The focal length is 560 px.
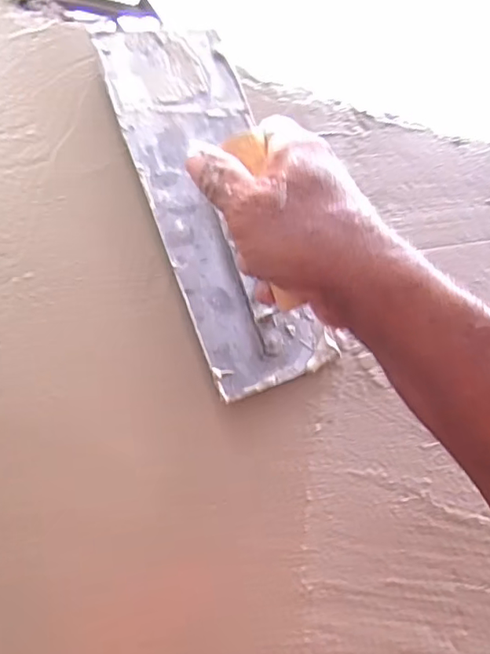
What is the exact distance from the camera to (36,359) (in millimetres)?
318

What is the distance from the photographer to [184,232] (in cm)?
35.7

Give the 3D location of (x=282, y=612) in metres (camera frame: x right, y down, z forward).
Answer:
(0.023, 0.180, 0.345)

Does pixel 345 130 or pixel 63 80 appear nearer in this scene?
pixel 63 80

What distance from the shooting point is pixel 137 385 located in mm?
341

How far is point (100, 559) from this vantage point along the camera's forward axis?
31.8 cm

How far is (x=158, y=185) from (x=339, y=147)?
0.513 ft

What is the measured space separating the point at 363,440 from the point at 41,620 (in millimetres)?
231

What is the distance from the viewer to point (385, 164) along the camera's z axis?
0.447 m

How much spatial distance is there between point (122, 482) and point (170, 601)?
7.7 centimetres

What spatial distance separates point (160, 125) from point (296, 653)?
0.347 metres

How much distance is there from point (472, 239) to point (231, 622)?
13.57 inches

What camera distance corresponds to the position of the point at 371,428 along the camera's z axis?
39.5cm

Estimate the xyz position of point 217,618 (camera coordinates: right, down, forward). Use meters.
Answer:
(-0.017, 0.178, 0.334)

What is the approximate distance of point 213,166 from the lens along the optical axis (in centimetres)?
30.5

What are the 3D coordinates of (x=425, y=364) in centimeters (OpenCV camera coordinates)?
(8.0, 1.7, 25.1)

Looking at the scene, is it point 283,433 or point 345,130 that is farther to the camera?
point 345,130

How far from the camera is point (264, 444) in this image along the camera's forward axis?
1.181 feet

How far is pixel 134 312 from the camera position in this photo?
1.128ft

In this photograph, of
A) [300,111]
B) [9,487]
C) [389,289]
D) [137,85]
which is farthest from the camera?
[300,111]

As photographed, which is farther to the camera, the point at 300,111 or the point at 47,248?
the point at 300,111

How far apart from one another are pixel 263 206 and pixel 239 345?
0.361 feet

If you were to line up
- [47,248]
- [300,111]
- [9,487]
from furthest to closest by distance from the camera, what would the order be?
[300,111]
[47,248]
[9,487]
